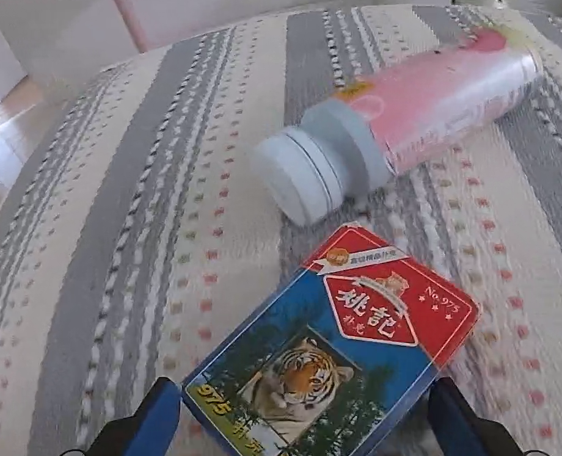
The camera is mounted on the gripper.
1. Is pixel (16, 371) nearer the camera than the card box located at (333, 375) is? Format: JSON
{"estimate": false}
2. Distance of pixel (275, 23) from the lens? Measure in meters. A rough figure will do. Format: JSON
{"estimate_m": 0.34}
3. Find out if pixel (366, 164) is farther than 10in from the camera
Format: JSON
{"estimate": false}
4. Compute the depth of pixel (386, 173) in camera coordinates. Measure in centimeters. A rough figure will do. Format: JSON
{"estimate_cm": 15}
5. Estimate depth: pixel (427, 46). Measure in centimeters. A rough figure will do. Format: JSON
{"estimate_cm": 26}
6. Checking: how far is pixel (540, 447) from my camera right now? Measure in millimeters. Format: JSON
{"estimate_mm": 87}
